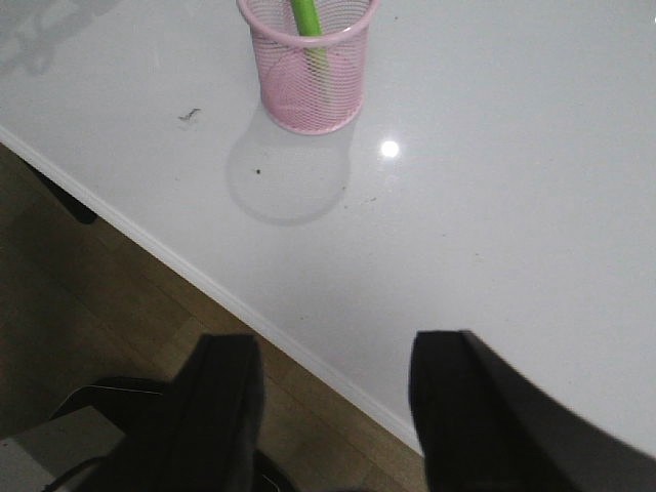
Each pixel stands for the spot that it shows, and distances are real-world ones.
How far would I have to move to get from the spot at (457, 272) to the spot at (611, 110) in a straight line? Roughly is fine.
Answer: ~0.19 meters.
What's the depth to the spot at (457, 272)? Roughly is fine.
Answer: ~0.35 meters.
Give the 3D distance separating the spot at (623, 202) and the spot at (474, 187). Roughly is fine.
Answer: ~0.11 meters.
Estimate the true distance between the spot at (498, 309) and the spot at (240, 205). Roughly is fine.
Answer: ~0.19 meters.
